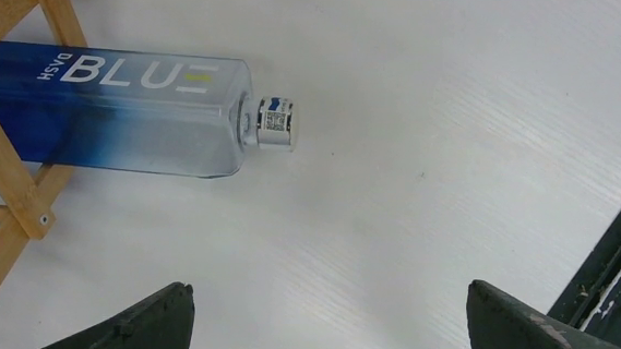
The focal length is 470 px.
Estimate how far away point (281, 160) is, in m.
0.377
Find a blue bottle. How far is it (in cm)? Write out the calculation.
Location: (96, 108)
Endpoints: (128, 169), (137, 53)
Size in the image = sqrt((137 - 128)**2 + (169 - 53)**2) = 116 px
Physical size ~ 7.4 cm
Distance = focal length * physical size / size in the image = 470 * 7.4 / 116 = 30.0 cm
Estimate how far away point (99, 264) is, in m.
0.395
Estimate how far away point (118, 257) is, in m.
0.393
